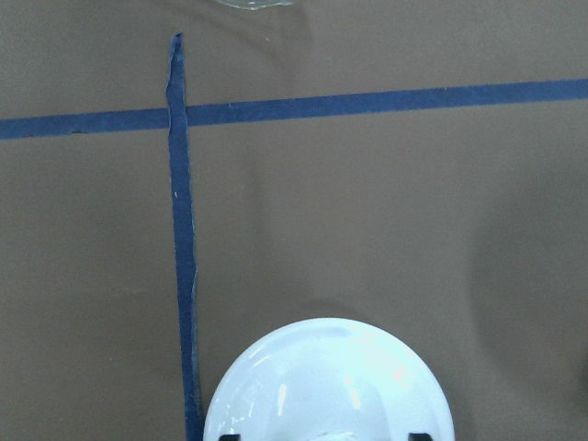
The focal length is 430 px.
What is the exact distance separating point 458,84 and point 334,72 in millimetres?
59

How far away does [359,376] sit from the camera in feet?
0.623

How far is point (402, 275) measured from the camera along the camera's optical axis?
0.197m

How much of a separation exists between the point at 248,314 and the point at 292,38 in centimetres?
13.1

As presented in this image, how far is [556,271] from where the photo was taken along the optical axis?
0.650 feet

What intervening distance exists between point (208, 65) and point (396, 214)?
0.112 meters

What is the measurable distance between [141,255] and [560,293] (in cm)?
19.5

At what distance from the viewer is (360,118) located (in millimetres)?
200

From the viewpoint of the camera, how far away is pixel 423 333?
0.197 metres

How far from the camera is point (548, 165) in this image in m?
0.200

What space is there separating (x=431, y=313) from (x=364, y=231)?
49mm

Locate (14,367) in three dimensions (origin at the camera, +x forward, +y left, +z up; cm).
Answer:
(19.5, 12.8, -6.6)

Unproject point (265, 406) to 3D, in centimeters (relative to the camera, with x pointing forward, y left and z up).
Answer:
(18.6, 1.3, -8.0)

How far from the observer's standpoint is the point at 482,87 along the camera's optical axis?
0.659 feet

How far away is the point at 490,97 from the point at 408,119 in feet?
0.132

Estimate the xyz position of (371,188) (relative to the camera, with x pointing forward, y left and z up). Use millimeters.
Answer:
(199, -36, 16)

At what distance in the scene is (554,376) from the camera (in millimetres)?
196

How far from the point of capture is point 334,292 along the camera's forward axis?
0.646ft
